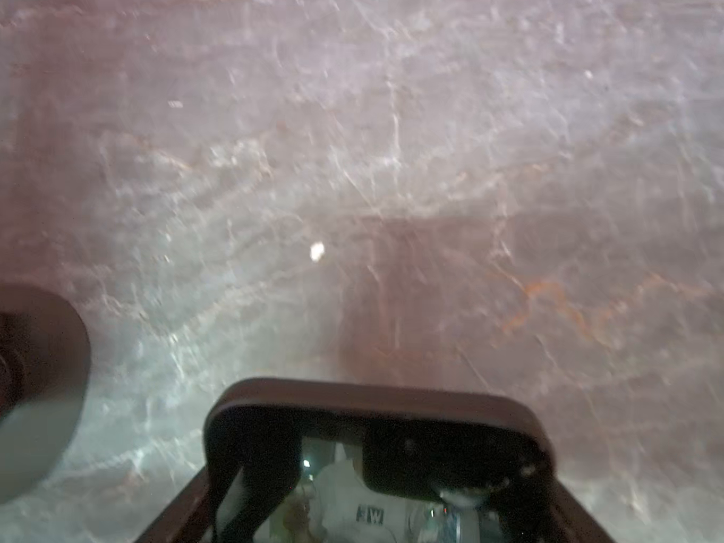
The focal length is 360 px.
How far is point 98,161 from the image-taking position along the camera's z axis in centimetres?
16.9

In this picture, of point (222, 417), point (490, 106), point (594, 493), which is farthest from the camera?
point (490, 106)

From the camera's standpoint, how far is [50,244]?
162 mm

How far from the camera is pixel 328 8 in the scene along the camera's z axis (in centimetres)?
18.0

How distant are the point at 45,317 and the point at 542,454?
19.2 cm

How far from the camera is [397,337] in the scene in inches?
5.85

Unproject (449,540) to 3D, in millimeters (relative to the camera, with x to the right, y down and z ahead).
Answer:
(17, 48, 69)

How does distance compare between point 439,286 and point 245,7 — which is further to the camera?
point 245,7

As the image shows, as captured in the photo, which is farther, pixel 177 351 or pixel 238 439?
pixel 177 351

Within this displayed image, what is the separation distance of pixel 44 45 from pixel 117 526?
0.214 meters

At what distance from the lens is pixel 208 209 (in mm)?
162

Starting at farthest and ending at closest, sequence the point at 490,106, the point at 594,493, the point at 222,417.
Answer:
the point at 490,106 → the point at 594,493 → the point at 222,417

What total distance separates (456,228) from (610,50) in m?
0.113

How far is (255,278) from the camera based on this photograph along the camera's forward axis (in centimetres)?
15.5

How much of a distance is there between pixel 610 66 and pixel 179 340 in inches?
8.99

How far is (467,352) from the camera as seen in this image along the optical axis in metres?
0.147

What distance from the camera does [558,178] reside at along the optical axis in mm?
159

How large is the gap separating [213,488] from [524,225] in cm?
14.4

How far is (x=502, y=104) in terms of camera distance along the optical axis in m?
0.167

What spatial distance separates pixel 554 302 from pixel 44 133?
24.5 cm

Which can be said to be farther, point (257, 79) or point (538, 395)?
point (257, 79)

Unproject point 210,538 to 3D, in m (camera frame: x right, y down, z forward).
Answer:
(-0.030, 0.050, 0.072)

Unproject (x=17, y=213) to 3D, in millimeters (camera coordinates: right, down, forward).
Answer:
(-158, -25, 165)
